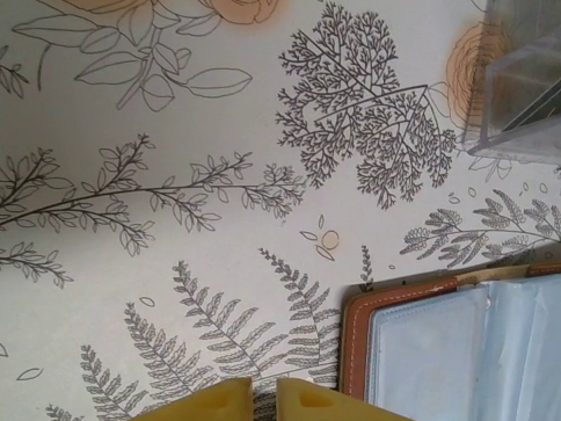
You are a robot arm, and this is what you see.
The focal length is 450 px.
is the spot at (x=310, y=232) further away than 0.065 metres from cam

Yes

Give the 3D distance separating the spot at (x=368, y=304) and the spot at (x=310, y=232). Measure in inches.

It comes to 1.5 inches.

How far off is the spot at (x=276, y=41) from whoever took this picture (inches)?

5.6 inches, roughly.

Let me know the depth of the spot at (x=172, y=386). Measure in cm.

Its depth is about 14.7 centimetres.

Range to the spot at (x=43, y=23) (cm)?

11.2 centimetres from the camera.

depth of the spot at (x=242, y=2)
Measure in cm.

Approximately 13.5 centimetres.

